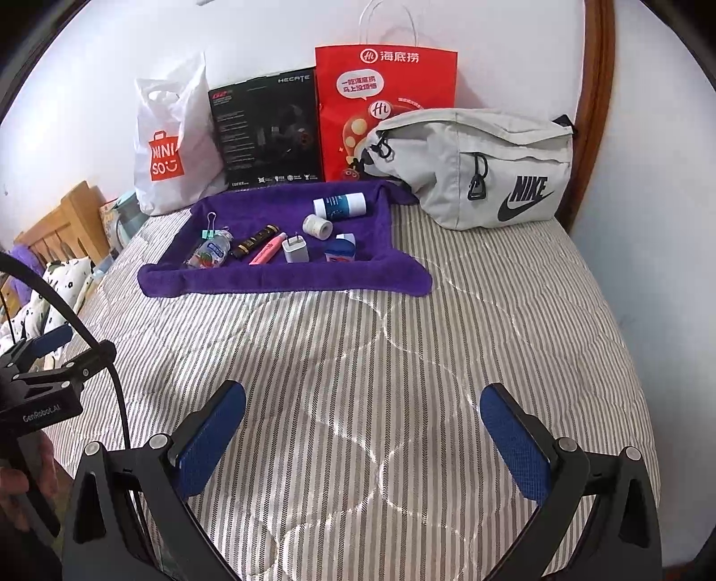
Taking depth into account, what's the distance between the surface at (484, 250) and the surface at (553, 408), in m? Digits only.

0.239

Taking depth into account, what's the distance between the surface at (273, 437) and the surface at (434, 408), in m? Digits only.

0.145

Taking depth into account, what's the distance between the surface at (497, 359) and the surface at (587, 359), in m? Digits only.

0.131

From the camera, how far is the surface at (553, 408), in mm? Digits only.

214

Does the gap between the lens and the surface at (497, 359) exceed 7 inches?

yep

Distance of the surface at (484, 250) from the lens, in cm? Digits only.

36.6

